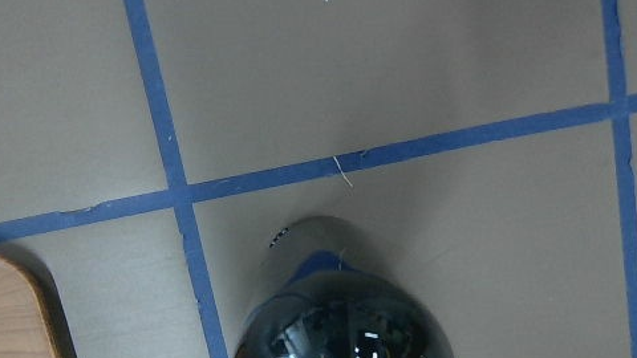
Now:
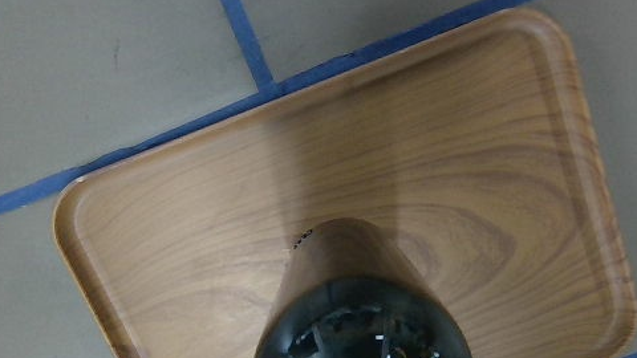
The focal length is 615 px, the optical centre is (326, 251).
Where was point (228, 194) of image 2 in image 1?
out of view
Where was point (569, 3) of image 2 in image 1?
[57, 248]
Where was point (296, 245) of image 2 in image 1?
out of view
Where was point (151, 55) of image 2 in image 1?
out of view
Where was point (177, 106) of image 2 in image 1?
out of view
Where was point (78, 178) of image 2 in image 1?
out of view
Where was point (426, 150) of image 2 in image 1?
out of view
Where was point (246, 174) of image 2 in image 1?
out of view
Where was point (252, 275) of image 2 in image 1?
out of view
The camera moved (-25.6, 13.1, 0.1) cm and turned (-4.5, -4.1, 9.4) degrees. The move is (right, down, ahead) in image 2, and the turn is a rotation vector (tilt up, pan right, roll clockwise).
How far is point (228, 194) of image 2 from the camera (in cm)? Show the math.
In image 1: out of view, so can't triangulate
Estimated depth ~ 36.1 cm
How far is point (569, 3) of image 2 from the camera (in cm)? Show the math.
In image 1: (57, 248)
Lens distortion: small
With the camera's turn undone = (57, 248) rotated by (4.5, 4.1, -9.4) degrees = (107, 240)
Shift in x = 107 - 569 = -462 px
Pixels from centre = 107 - 326 = -219 px
Depth = (focal length * move right - pixels from centre * move ahead) / shift = (615 * (-25.6) - (-219) * 0.1) / (-462) = (-15744 - (-21.9)) / (-462) = -15722.1 / (-462) = 34.0 cm
